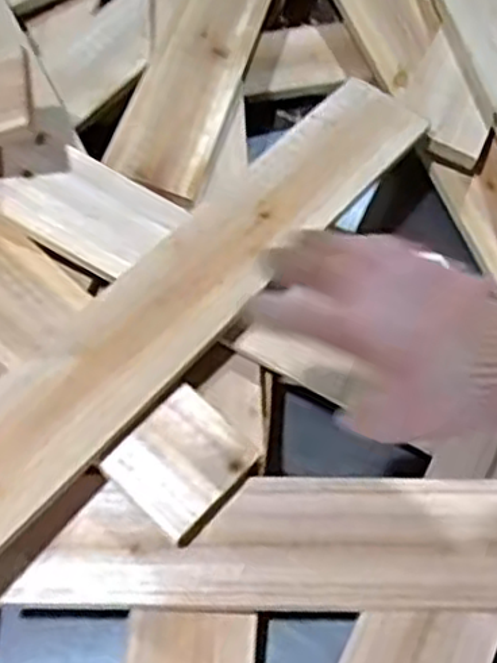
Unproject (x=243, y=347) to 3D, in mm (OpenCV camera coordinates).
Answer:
(-3, 11, 608)

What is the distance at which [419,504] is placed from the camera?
0.557 m

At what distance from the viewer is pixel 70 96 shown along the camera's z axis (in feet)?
2.422

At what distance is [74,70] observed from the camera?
29.63 inches

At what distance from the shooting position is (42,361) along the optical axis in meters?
0.555

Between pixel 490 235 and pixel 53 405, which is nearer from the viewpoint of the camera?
pixel 53 405

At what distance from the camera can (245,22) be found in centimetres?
75.3

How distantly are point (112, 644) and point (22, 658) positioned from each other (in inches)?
2.27

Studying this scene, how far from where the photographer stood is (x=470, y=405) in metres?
0.467

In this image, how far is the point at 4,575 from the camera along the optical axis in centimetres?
52.9

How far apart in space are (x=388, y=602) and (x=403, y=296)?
0.627 feet

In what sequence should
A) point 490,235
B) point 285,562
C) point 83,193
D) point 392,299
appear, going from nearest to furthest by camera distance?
point 392,299, point 285,562, point 83,193, point 490,235

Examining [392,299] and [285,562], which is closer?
[392,299]

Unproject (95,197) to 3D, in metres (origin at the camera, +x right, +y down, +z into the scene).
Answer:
(-0.114, -0.099, 0.625)

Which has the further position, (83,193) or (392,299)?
(83,193)

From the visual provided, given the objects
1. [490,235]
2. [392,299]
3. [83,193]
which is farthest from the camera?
[490,235]

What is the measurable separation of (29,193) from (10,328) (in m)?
0.110

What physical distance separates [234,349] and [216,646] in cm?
19.1

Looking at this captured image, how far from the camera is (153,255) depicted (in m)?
0.596

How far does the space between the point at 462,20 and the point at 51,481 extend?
53.5cm

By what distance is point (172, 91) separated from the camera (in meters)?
0.694

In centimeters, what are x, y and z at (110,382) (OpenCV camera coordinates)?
(-9.0, 3.3, 56.1)

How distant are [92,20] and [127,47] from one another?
57 mm
